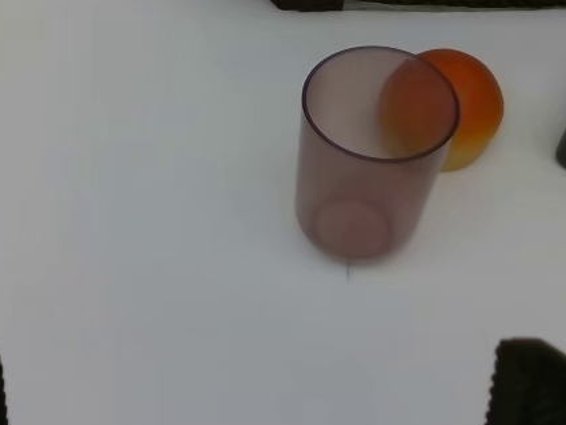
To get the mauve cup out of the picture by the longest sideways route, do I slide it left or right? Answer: left
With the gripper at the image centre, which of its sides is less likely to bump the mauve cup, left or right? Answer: left
